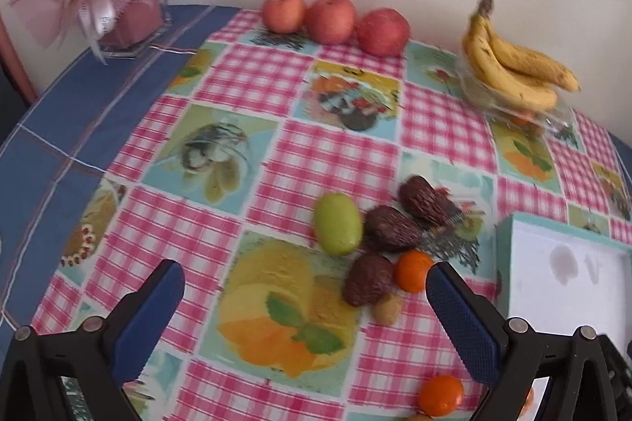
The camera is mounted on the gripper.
In this shot, the vertical image direction of the small brown round fruit at 388,307 with respect to the green fruit at 338,226 is down.
If the robot picked up the orange at 441,393, it would carry it to the green fruit at 338,226 by moving it to the left in the frame.
In image terms, the vertical direction the orange at 441,393 must move to reach the green fruit at 338,226 is up.
